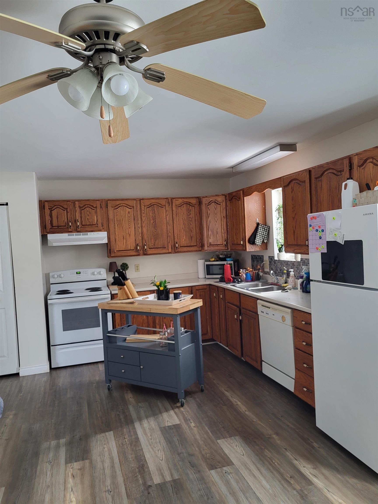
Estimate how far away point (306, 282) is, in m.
3.925
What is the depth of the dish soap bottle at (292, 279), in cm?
431.9
